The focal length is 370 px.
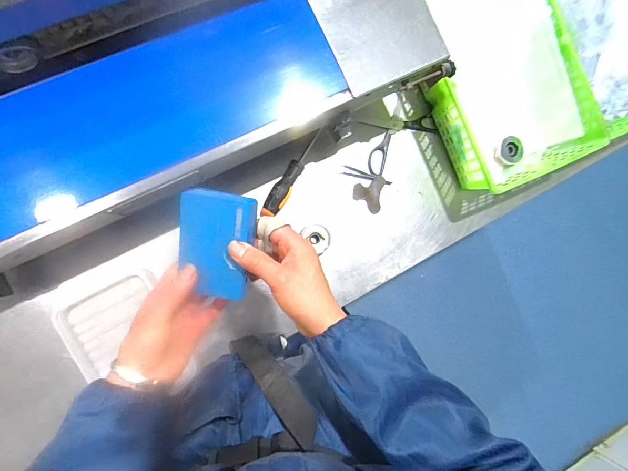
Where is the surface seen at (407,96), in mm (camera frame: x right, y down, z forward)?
(162, -239, 637)

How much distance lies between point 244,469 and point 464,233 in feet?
1.677

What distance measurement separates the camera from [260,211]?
56.4 centimetres

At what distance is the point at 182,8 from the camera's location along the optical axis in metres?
0.431

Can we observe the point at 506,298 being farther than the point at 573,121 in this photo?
Yes

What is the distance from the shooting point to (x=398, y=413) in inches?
12.38

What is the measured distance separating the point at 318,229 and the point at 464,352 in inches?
42.46

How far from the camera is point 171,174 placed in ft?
1.363

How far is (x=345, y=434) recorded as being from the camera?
376 millimetres

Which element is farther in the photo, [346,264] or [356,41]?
[346,264]

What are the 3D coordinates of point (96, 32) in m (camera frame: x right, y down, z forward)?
(-0.240, -0.224, 0.409)

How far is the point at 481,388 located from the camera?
54.02 inches

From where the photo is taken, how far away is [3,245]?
15.11 inches

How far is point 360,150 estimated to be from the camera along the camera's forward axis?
24.20 inches

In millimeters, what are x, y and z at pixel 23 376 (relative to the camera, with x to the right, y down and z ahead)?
(-402, 196, 513)

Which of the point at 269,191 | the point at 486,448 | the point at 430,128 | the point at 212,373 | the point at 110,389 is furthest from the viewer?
the point at 430,128

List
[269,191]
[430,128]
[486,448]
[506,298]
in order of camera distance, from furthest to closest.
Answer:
[506,298], [430,128], [269,191], [486,448]

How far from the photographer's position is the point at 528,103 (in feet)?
2.101

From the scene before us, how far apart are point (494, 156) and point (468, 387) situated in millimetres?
1086

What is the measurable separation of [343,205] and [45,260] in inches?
17.54

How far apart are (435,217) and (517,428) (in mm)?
1104

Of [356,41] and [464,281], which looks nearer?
[356,41]

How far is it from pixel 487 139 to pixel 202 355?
0.591 m
